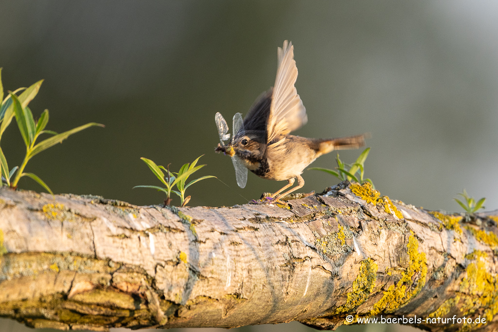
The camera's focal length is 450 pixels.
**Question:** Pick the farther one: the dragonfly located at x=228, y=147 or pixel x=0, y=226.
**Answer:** The dragonfly located at x=228, y=147

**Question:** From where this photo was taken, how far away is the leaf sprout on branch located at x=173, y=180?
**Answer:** About 330 millimeters

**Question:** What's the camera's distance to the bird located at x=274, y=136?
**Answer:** About 391 millimeters

